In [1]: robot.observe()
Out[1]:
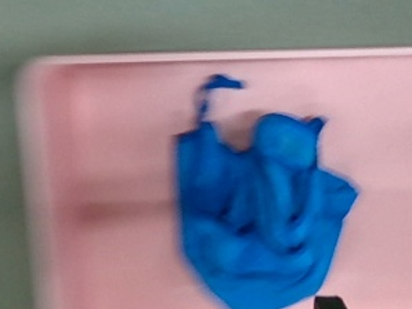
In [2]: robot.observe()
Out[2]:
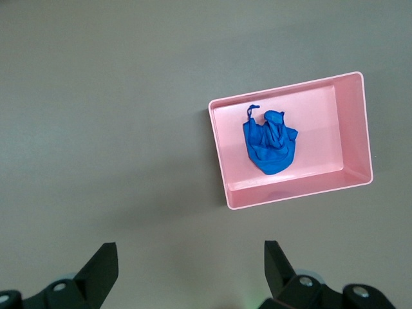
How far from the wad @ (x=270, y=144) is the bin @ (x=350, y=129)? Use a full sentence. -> As the crow flies, the bin @ (x=350, y=129) to the wad @ (x=270, y=144) is 0.185 m.
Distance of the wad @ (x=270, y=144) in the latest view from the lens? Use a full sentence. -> The estimated depth of the wad @ (x=270, y=144) in the latest view from the camera is 0.590 m.
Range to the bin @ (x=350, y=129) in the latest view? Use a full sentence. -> The bin @ (x=350, y=129) in the latest view sits 0.570 m from the camera.
